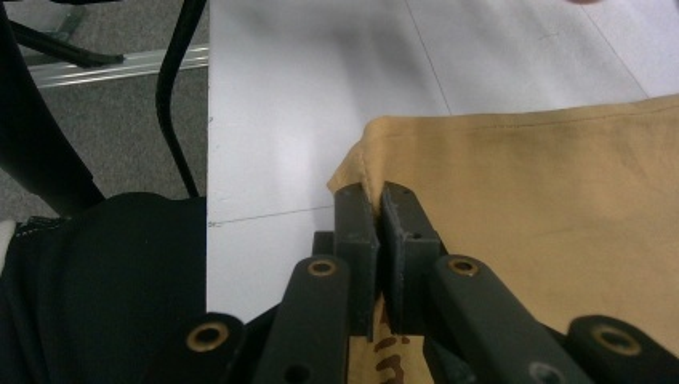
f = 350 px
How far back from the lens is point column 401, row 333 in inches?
3.1 inches, roughly.
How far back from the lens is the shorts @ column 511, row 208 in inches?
4.7 inches, roughly.
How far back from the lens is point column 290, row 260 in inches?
5.0 inches, roughly.
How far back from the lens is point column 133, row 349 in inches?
7.4 inches, roughly.
